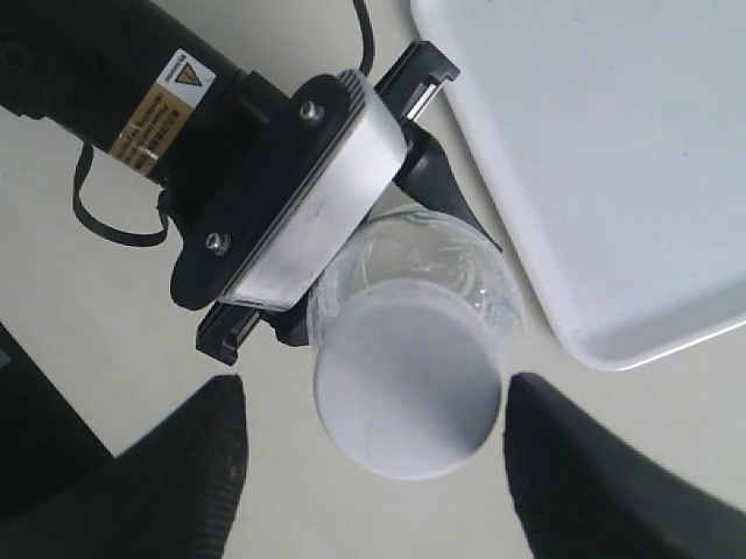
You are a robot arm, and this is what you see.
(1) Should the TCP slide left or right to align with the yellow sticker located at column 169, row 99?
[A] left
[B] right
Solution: A
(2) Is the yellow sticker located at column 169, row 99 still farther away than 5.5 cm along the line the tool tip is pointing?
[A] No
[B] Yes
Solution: B
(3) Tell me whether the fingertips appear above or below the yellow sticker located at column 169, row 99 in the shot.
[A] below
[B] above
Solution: A
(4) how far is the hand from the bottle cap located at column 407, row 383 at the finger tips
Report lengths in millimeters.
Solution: 11 mm
